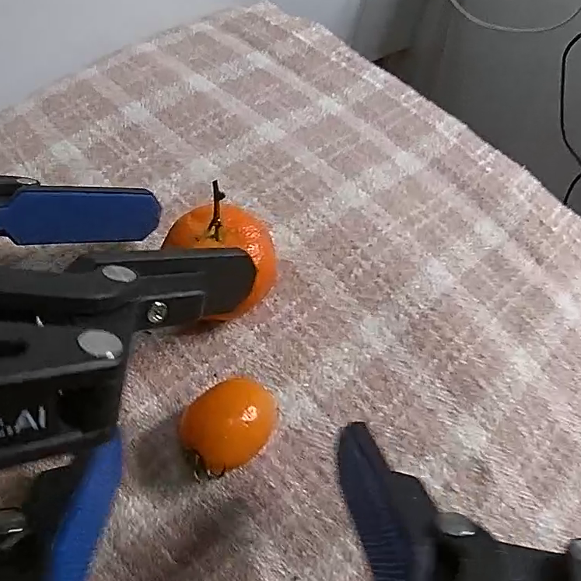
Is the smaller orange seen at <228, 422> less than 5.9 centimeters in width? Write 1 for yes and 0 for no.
1

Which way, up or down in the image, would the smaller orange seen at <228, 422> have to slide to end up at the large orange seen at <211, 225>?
Up.

